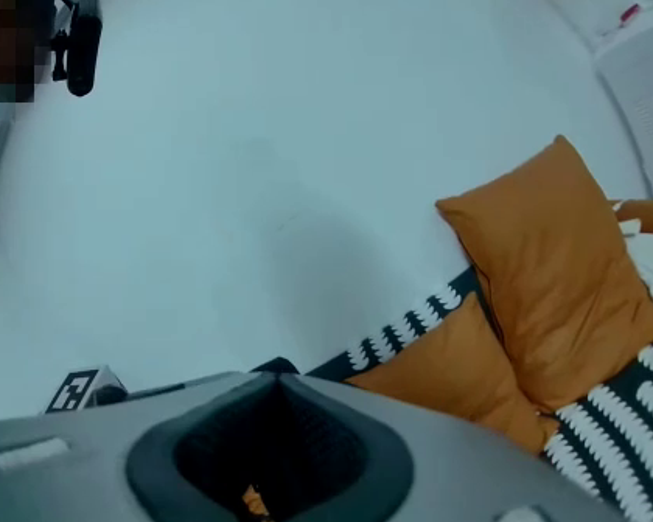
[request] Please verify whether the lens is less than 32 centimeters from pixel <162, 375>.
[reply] no
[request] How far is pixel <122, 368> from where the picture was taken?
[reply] 76.8 centimeters
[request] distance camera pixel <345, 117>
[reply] 56.5 centimeters
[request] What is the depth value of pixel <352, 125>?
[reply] 56.9 centimeters
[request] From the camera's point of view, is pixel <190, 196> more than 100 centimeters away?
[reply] no
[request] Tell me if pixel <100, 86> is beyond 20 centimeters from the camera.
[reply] yes
